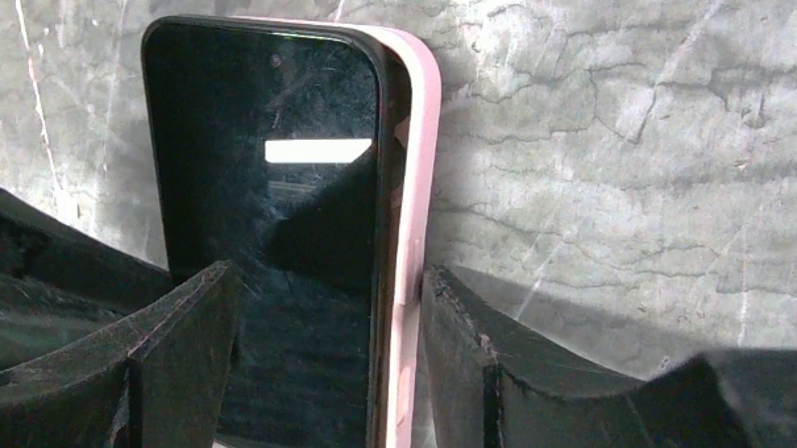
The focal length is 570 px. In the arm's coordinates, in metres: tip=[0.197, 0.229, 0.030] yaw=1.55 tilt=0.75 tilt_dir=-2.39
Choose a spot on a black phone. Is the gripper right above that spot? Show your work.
Black phone: pixel (269, 90)
Spot straight below the gripper: (329, 274)
Gap right in the picture ≈ -0.010 m
Gap up in the picture ≈ 0.048 m
Picture right, in the arm's axes = (cos(yaw), sin(yaw)) = (cos(1.55), sin(1.55)) = (0.021, 1.000)
Picture up, in the arm's axes = (-sin(yaw), cos(yaw)) = (-1.000, 0.021)
Move = gap right × picture right + gap up × picture up = -0.010 × (0.021, 1.000) + 0.048 × (-1.000, 0.021) = (-0.048, -0.009) m
Target = tip + move = (0.197, 0.229) + (-0.048, -0.009) = (0.149, 0.220) m
Length of the move = √((-0.048)² + (-0.009)²) = 0.049 m
Lined up (within 0.02 m)? 0.049 ≥ 0.02, so no
